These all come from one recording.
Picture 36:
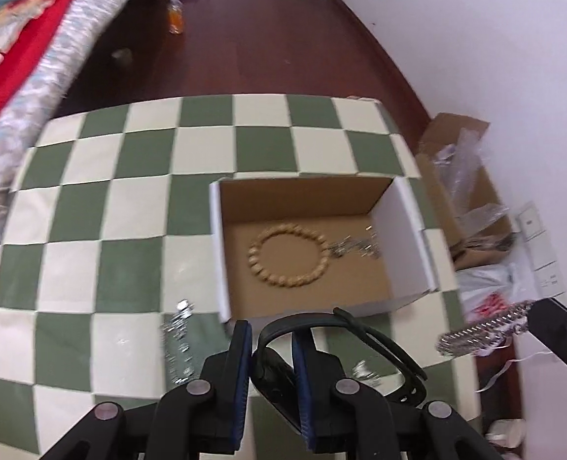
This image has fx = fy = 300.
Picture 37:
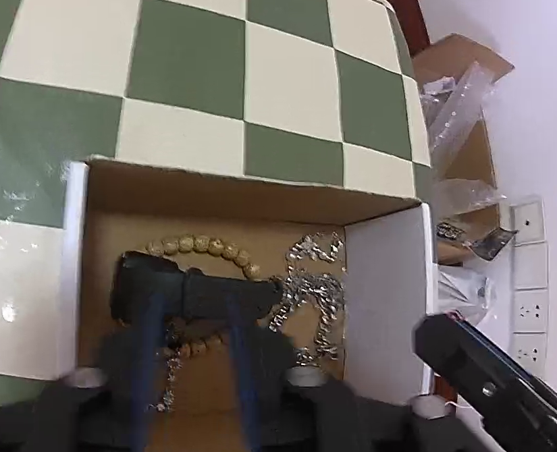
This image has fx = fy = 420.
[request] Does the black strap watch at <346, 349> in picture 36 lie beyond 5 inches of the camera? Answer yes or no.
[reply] Yes.
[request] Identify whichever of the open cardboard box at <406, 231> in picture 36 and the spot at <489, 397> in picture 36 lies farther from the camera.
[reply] The spot at <489, 397> in picture 36.
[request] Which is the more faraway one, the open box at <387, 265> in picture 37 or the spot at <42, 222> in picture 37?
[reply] The open box at <387, 265> in picture 37.
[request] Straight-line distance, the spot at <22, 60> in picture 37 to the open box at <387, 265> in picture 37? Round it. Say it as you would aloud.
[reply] Ten inches.
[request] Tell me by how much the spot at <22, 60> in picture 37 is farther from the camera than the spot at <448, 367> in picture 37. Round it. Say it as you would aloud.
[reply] Two inches.
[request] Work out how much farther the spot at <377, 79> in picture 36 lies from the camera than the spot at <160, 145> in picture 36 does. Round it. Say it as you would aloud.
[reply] Thirty-seven inches.
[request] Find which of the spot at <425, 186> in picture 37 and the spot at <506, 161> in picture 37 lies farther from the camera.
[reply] The spot at <506, 161> in picture 37.
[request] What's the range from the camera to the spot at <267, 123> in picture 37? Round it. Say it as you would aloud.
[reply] Ten inches.
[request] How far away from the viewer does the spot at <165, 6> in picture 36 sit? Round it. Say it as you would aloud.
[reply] Fifty-eight inches.
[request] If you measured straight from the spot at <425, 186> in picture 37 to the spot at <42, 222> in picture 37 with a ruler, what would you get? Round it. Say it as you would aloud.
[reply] Eleven inches.
